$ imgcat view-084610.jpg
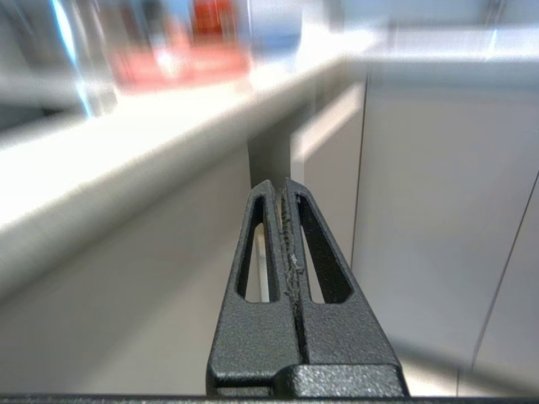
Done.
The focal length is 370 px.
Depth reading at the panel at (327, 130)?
62.3 centimetres
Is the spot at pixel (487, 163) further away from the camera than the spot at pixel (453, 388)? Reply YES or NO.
NO
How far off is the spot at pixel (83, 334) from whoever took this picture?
30.8 centimetres
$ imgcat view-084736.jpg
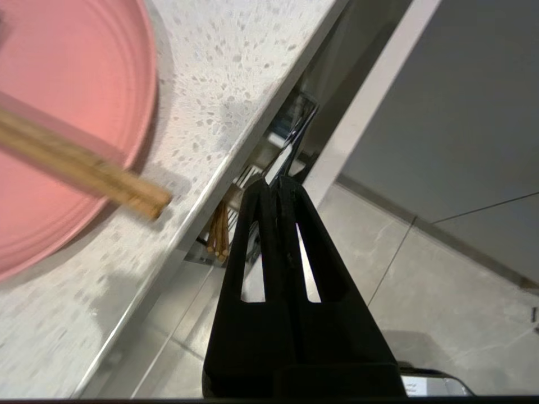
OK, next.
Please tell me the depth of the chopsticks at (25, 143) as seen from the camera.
16.7 centimetres
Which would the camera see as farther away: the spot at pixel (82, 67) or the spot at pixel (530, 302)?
the spot at pixel (530, 302)
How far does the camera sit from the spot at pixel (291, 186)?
12.5 centimetres
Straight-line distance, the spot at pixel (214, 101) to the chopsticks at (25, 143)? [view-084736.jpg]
10.1 centimetres
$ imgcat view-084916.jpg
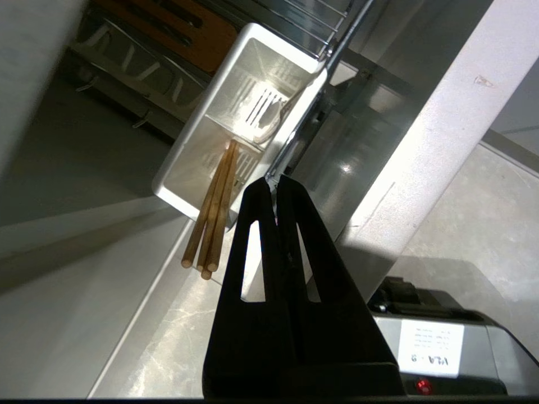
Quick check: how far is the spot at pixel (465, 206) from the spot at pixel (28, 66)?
90.4 centimetres
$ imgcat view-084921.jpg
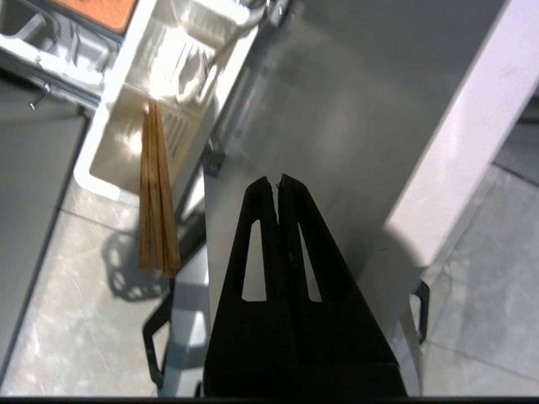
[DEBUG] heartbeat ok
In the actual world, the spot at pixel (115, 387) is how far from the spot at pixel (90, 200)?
58.2 centimetres
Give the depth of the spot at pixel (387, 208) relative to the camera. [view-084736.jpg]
101.9 centimetres
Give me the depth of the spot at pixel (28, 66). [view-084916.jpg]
9.3 centimetres
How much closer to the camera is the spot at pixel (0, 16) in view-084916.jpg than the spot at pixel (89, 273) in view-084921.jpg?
82.9 centimetres
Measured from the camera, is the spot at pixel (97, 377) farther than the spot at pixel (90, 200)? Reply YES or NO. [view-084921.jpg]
YES
